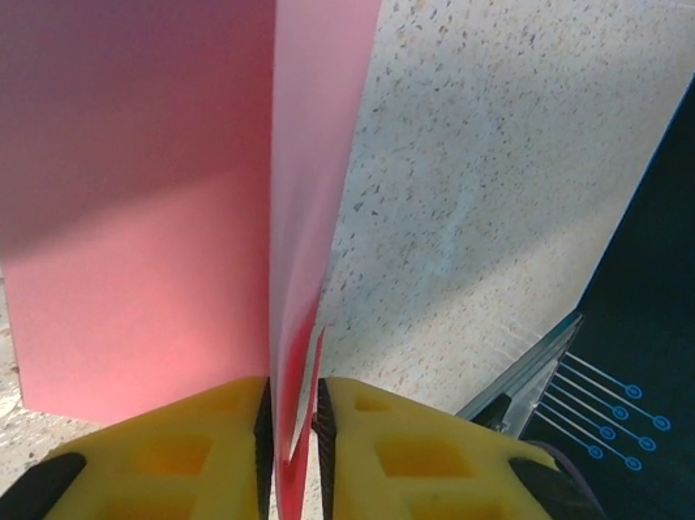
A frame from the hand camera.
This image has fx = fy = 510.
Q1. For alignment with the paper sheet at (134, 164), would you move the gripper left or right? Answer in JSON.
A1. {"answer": "left"}

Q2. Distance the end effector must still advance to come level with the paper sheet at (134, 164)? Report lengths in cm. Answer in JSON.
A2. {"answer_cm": 3.1}

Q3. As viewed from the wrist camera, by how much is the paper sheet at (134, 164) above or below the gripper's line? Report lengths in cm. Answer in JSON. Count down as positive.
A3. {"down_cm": -3.4}

